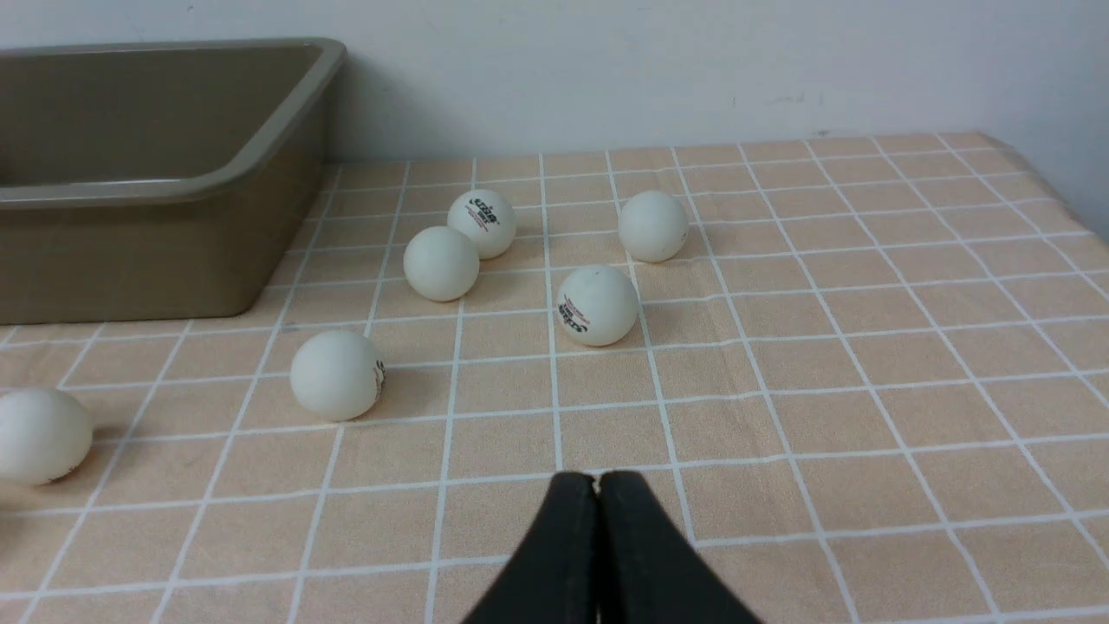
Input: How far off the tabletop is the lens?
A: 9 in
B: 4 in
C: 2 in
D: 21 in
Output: A
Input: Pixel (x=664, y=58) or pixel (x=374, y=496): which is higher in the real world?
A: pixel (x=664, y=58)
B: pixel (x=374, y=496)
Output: A
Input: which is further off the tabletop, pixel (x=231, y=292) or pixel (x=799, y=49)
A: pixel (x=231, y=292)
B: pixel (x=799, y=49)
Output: B
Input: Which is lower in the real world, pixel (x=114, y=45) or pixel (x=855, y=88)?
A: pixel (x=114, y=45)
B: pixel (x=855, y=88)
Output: B
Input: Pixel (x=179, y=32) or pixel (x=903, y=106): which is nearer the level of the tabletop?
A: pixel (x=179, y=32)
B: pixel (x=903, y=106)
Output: B
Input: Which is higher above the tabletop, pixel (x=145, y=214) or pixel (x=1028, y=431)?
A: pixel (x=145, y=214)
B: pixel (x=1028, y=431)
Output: A
